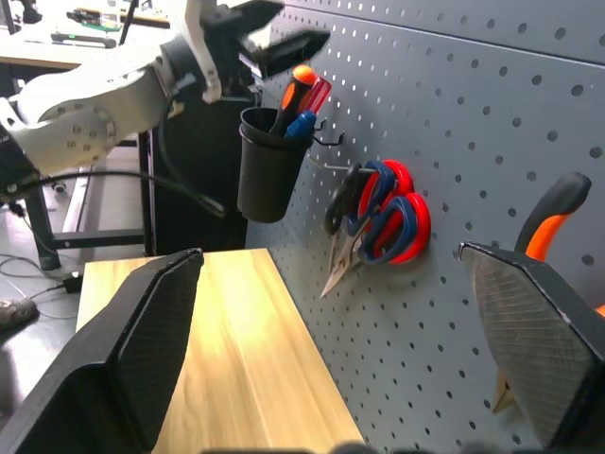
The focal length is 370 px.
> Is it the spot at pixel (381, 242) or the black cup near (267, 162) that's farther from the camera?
The black cup near (267, 162).
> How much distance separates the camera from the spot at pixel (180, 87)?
304 millimetres.
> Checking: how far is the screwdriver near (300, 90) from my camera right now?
371 millimetres.
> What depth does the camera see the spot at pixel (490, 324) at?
92 millimetres.
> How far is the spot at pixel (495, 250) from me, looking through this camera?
95 millimetres.
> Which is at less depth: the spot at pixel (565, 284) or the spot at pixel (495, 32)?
The spot at pixel (565, 284).
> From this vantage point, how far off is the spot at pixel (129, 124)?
297 millimetres.
